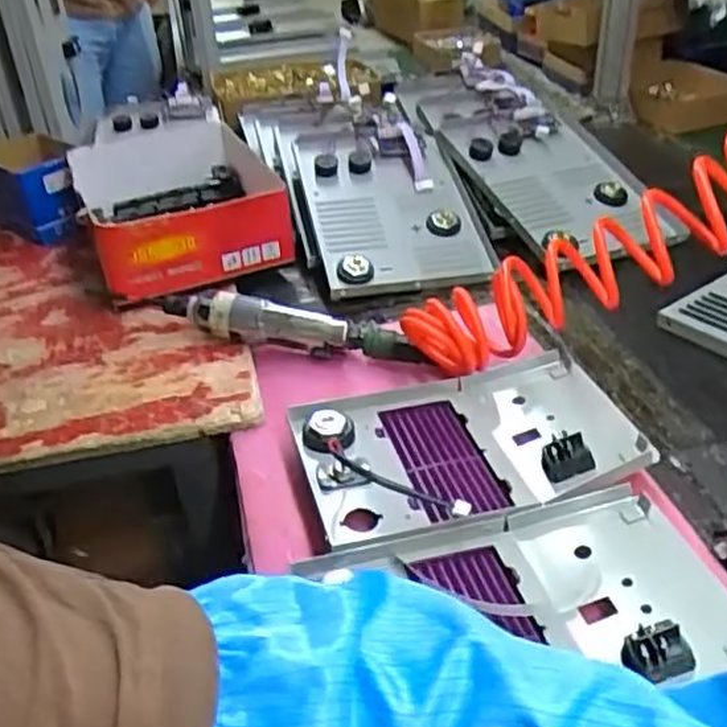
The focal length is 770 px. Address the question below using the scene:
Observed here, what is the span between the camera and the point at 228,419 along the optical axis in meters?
0.646

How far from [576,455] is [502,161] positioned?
1.921 feet

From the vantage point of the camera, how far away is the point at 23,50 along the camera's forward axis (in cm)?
107.1

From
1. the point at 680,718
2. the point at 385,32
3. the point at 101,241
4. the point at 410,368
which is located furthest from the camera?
the point at 385,32

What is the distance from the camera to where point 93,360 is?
2.447 feet

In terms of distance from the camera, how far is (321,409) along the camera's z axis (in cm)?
60.2

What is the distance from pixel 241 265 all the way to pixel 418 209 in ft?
0.767

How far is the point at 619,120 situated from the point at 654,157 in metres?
0.108

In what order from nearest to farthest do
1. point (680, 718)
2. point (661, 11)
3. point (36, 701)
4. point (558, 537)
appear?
1. point (36, 701)
2. point (680, 718)
3. point (558, 537)
4. point (661, 11)

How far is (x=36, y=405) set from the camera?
683mm

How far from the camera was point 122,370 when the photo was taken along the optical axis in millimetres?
717

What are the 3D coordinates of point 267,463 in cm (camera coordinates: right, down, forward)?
(-7.7, 8.0, 61.3)

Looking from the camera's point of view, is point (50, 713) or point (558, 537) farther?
point (558, 537)

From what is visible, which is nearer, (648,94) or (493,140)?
(493,140)

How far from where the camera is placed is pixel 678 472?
57.0cm

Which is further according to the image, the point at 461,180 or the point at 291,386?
the point at 461,180

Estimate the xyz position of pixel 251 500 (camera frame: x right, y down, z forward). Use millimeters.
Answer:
(-89, 108, 607)

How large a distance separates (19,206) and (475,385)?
687 mm

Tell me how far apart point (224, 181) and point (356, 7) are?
5.770 ft

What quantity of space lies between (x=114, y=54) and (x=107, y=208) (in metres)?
1.370

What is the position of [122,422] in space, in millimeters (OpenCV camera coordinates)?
(-204, 50, 647)

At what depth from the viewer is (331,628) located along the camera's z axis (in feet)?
0.882

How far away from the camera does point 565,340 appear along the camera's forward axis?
720mm
